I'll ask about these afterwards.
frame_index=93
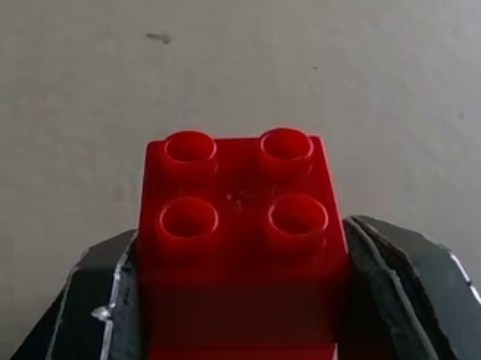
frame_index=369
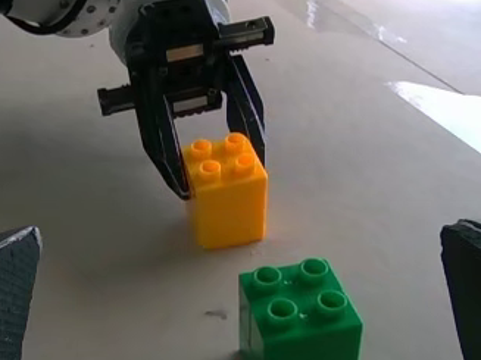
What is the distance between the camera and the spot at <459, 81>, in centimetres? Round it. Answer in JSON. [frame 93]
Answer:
{"answer_cm": 19}
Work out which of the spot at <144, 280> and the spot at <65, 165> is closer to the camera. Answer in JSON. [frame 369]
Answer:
{"answer": "spot at <144, 280>"}
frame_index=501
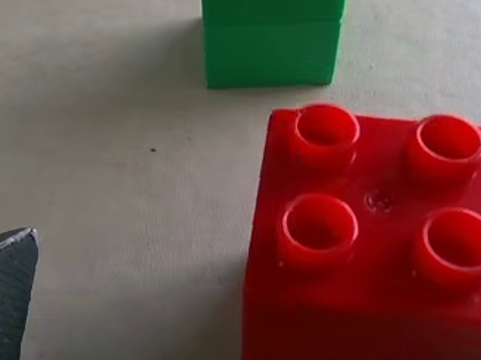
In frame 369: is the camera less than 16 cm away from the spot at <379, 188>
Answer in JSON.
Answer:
{"answer": false}
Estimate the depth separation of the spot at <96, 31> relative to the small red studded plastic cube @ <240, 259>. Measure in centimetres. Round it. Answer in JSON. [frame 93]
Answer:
{"answer_cm": 11}
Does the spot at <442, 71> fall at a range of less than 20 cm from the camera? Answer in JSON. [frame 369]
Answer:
{"answer": false}
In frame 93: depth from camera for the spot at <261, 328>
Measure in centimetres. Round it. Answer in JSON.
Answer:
{"answer_cm": 9}
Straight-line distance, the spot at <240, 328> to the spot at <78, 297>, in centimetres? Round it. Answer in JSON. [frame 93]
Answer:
{"answer_cm": 3}
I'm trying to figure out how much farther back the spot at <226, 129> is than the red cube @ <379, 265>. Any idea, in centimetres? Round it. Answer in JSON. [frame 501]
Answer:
{"answer_cm": 6}
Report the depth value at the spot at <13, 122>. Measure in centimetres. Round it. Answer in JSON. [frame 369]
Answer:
{"answer_cm": 36}
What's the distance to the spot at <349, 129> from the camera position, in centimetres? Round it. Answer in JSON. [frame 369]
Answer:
{"answer_cm": 35}
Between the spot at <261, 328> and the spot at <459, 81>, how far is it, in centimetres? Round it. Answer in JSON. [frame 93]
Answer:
{"answer_cm": 13}
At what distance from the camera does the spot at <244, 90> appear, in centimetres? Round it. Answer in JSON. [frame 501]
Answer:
{"answer_cm": 14}
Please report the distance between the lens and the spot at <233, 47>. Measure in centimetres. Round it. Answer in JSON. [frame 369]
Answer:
{"answer_cm": 29}
